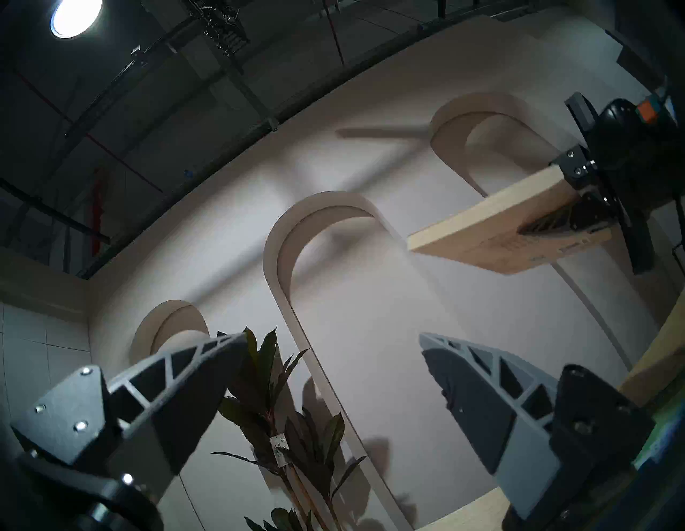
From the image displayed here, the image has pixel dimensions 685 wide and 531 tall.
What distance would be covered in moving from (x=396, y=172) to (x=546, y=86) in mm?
1309

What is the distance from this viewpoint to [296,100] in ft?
6.575

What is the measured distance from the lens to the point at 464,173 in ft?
5.420

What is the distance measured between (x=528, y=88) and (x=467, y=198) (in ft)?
3.493

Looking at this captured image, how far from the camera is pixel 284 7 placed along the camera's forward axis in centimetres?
290.2

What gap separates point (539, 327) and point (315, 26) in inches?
175.74

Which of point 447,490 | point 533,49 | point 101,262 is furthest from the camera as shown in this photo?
point 101,262

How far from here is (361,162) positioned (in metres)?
1.681

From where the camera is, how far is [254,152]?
2021 mm

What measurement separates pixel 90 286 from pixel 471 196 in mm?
3248

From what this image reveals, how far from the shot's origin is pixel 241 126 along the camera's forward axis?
372.5 centimetres

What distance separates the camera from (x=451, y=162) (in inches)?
67.16

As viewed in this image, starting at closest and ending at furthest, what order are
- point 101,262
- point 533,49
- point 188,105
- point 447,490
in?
point 447,490, point 533,49, point 101,262, point 188,105

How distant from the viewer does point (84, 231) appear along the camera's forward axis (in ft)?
5.488

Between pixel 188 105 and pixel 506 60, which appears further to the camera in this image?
pixel 188 105

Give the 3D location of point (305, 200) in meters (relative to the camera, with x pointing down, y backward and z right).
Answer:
(-0.420, -1.723, -0.206)

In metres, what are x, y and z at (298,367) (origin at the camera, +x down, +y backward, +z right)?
(0.540, -1.322, -0.196)

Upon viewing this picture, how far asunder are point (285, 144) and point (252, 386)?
5.535 ft

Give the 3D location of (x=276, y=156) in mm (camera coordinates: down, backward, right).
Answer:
(-812, -1928, -458)

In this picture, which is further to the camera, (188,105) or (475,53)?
(188,105)

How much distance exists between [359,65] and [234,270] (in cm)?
192.9

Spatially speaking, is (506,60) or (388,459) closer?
(388,459)

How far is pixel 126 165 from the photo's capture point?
10.502ft
